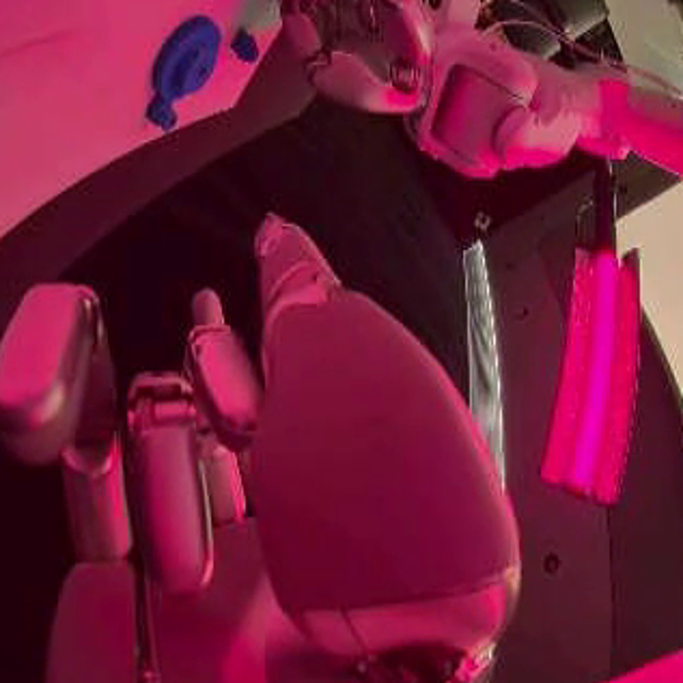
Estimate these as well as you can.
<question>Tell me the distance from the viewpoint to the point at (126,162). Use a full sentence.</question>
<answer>The camera is separated from the point at (126,162) by 20.6 centimeters.</answer>
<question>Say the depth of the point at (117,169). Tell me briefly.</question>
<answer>The point at (117,169) is at a depth of 19.9 centimeters.</answer>
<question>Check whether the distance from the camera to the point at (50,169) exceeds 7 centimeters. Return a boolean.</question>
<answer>true</answer>
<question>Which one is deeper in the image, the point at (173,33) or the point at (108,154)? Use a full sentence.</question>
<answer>Depth comparison of the point at (108,154) and the point at (173,33): the farther is the point at (108,154).</answer>
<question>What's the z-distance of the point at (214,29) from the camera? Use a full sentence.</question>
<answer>From the lens, the point at (214,29) is about 14.9 centimeters away.</answer>
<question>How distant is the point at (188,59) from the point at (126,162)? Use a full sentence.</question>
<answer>From the point at (126,162) to the point at (188,59) it is 11.7 centimeters.</answer>
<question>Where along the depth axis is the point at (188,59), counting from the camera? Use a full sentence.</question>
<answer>Measured from the camera, the point at (188,59) is 14.8 centimeters away.</answer>
